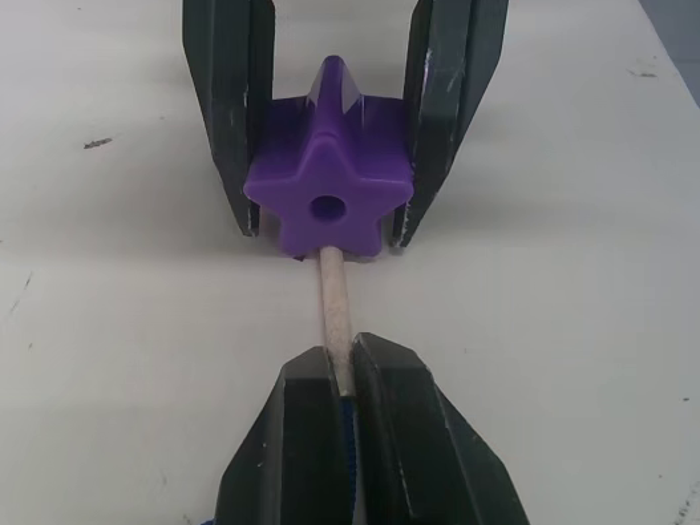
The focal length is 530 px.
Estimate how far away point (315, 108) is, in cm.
10.3
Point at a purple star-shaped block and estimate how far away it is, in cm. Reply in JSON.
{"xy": [330, 170], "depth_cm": 9.8}
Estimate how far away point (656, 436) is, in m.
0.097
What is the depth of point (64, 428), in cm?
10.0
